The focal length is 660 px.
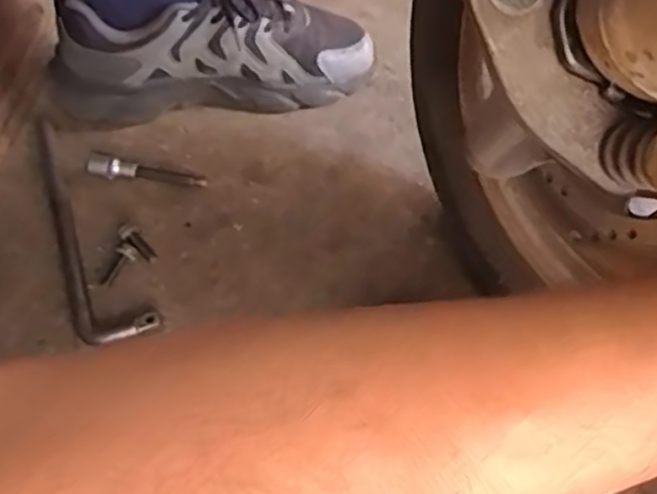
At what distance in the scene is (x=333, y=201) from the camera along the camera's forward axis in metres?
0.55

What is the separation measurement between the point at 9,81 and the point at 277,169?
25.4cm

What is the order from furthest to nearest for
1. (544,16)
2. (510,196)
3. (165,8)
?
1. (165,8)
2. (510,196)
3. (544,16)

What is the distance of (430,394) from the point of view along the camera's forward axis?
0.15 meters

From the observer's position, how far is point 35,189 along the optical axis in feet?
1.83

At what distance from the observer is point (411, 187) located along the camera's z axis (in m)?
0.55

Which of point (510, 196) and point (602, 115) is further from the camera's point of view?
point (510, 196)

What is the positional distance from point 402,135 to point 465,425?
0.46 m

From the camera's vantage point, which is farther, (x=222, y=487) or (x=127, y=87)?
(x=127, y=87)

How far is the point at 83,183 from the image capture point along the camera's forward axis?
1.831ft

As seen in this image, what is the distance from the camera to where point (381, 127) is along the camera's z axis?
588 millimetres

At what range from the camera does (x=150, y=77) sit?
1.854ft

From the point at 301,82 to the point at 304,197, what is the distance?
0.370 feet

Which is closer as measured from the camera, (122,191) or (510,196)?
(510,196)

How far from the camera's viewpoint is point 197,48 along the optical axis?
0.55m

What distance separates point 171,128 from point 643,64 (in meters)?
0.50

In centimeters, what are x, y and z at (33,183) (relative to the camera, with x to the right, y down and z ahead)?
(-25.3, -5.5, 56.5)

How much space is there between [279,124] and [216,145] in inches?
2.37

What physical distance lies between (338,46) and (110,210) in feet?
0.80

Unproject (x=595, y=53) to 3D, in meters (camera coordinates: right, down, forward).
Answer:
(0.063, -0.046, 0.157)

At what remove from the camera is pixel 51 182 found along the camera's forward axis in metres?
0.56

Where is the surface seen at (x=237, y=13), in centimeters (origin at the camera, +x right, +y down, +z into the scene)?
(-7.3, -18.8, 53.5)

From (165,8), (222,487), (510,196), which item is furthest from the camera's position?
(165,8)
